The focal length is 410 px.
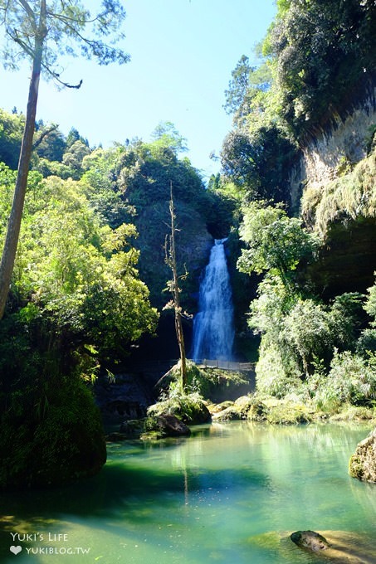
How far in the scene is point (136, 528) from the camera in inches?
206

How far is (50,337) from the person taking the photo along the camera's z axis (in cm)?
964

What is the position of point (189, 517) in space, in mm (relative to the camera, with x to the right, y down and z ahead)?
(23, 3231, 5605)

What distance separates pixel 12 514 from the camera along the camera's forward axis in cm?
595

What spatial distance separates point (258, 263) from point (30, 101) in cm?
1582

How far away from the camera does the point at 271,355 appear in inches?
834

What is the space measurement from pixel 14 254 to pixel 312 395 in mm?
13838

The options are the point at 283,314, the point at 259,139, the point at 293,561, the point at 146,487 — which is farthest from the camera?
the point at 259,139

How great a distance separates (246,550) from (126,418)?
64.8 feet

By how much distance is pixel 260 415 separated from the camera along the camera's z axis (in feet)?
55.7

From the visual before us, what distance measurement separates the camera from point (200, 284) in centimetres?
3219

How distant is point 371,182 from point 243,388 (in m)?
13.2

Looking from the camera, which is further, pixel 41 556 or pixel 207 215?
pixel 207 215

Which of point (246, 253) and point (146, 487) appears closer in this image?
point (146, 487)

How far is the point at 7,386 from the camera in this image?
336 inches

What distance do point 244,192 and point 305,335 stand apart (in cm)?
1534

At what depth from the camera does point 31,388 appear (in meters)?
8.50

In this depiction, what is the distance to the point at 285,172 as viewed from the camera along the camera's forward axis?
27000 millimetres

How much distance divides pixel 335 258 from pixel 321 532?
16.9 metres

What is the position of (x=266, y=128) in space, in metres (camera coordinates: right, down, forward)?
(5.27, -10.23, 27.28)

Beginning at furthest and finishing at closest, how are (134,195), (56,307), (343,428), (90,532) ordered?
(134,195) → (343,428) → (56,307) → (90,532)

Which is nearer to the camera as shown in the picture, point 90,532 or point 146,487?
point 90,532

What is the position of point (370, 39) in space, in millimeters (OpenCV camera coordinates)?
(8072, -10731, 18047)
